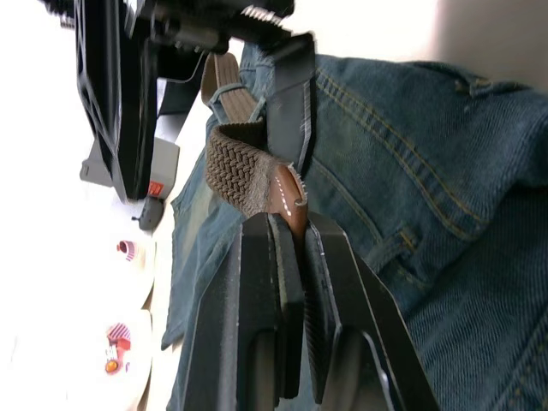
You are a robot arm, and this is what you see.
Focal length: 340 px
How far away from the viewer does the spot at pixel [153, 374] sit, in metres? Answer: 0.483m
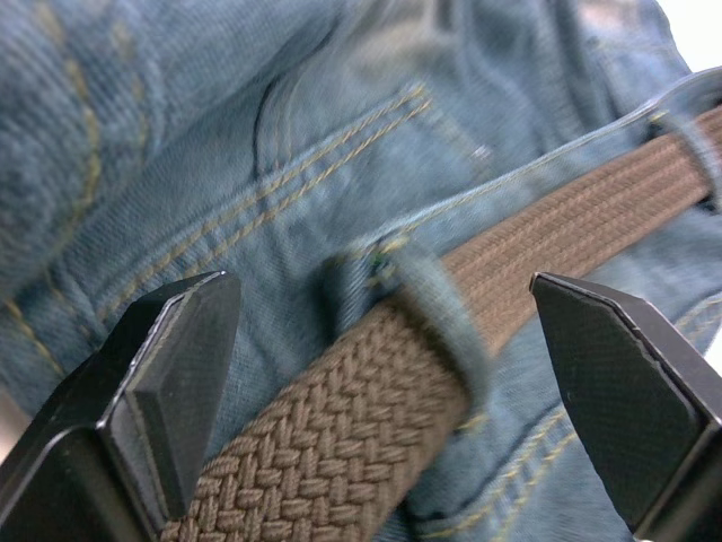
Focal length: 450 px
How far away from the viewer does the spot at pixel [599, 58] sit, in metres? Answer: 0.201m
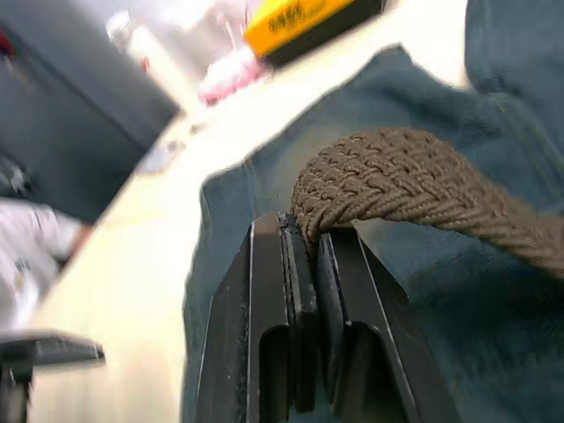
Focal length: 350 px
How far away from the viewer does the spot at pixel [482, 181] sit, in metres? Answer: 0.076m
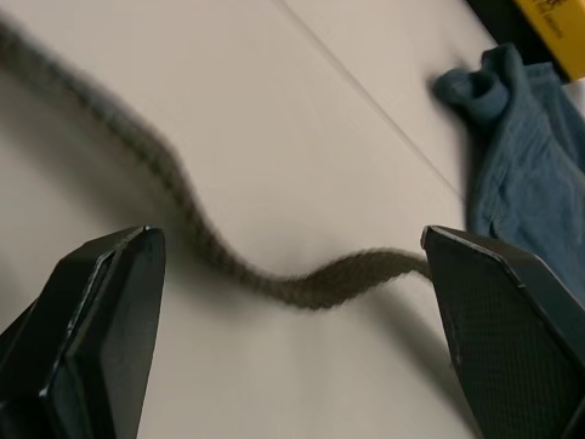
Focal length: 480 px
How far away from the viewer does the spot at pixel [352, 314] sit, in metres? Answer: 0.160m
